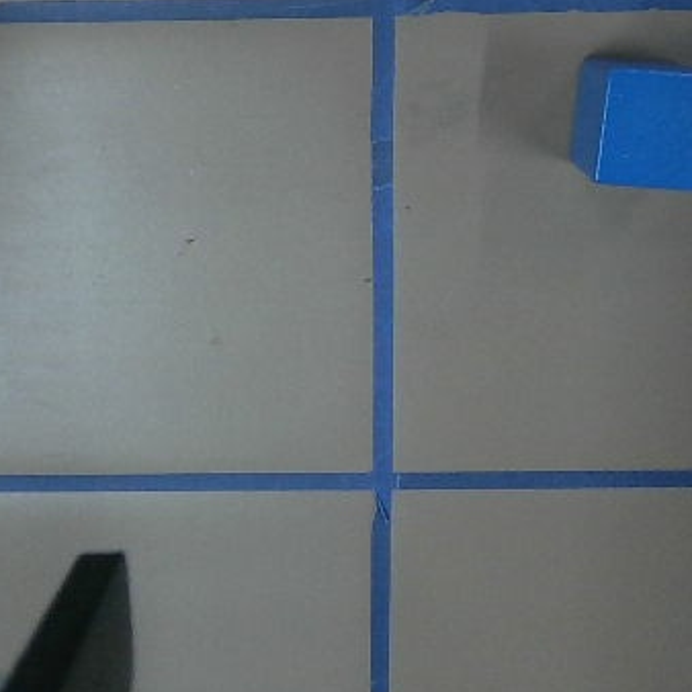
What's the remaining forward stroke to the blue block at (645,113)? In centimeters, please.
24.4 cm
how far left right up down to get on the blue block at (645,113)
In centimeters, please.
Right by 11.3 cm / up by 7.7 cm
